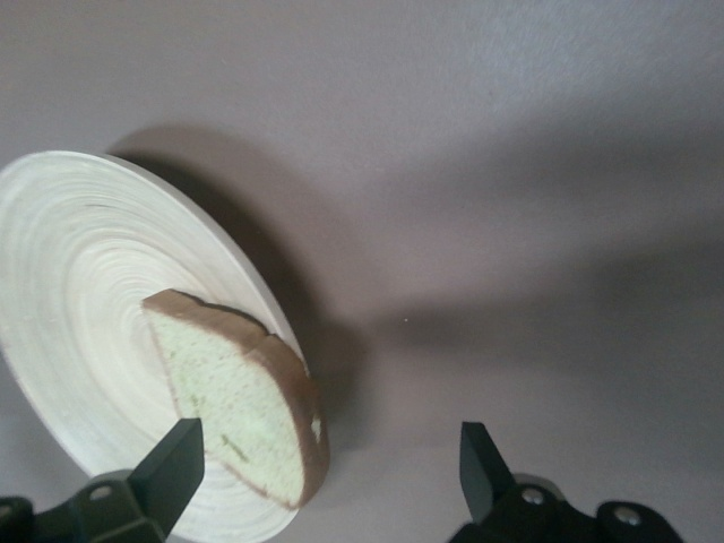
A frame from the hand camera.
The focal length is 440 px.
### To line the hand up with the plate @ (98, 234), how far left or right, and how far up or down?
For the TCP to aim directly at the plate, the required in-plane correction is 16.9 cm to the left and 7.0 cm up.

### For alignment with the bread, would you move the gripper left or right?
Compared with the jaws, the bread is off to the left.

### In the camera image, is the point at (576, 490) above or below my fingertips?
The point at (576, 490) appears below the fingertips in the camera image.

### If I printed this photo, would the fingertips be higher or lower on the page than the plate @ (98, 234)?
The fingertips are lower in the photo.

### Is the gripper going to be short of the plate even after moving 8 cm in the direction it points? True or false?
true

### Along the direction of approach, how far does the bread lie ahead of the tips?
The axial distance from the jaws to the bread is 8.1 cm.

